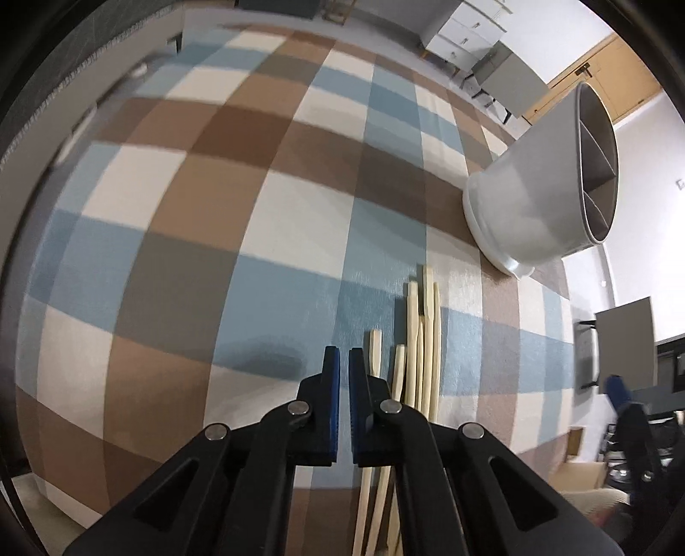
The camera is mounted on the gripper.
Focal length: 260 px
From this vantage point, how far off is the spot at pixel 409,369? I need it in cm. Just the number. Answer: 15.3
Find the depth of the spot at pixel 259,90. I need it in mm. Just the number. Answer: 175
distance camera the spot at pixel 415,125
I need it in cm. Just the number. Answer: 23.3
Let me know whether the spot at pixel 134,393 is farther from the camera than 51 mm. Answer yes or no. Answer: yes
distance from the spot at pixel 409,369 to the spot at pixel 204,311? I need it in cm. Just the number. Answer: 12.3
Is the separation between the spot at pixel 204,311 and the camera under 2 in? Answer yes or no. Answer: no
